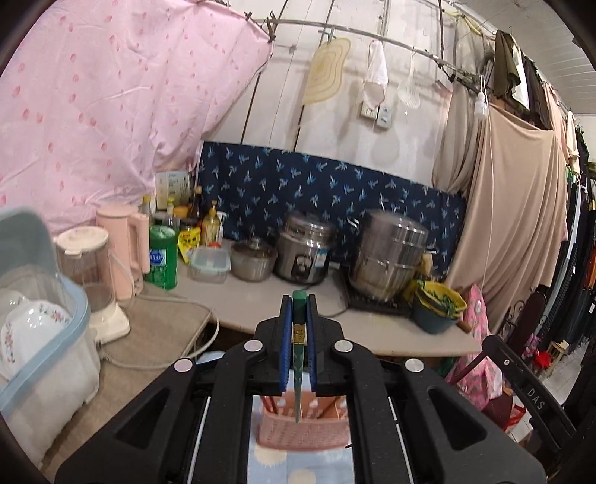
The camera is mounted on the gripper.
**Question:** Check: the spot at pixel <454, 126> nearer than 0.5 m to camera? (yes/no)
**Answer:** no

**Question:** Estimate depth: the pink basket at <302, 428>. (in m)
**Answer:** 0.274 m

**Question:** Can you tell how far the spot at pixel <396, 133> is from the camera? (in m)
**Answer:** 1.078 m

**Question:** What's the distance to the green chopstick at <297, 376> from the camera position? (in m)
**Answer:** 0.110 m

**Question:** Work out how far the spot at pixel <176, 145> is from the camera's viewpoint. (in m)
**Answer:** 0.807 m

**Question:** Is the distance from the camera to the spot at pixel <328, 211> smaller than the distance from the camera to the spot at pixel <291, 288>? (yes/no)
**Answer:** no

